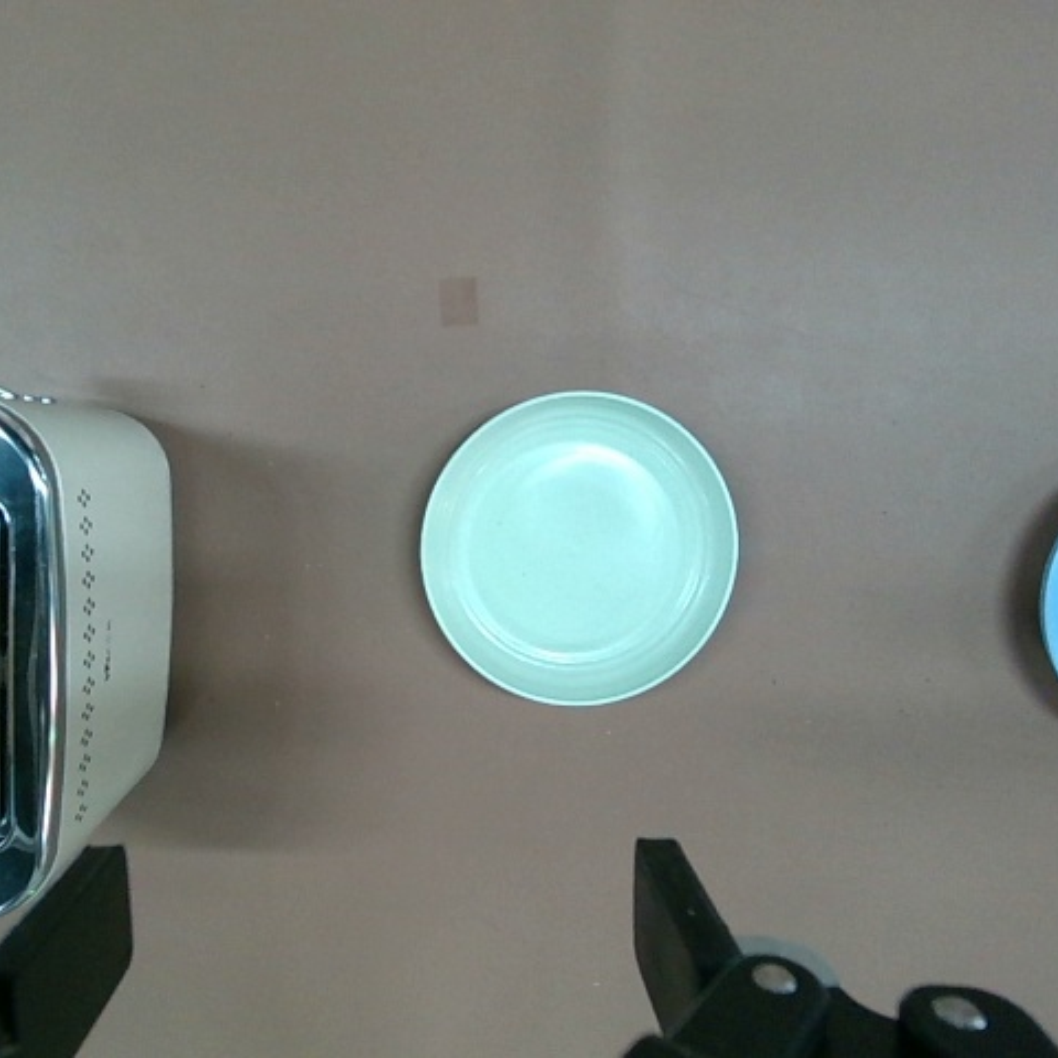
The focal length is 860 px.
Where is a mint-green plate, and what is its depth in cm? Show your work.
Pixel: (578, 547)
Edge pixels: (467, 660), (690, 437)
Apparent size = √((690 - 467)² + (660 - 437)²) = 315 px
Real size ≈ 19.9 cm
Distance from the camera = focal length · real size / apparent size = 860 · 19.9 / 315 = 54.3 cm
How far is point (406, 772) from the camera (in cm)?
57.5
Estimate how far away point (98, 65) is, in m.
0.526
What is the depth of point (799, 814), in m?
0.579
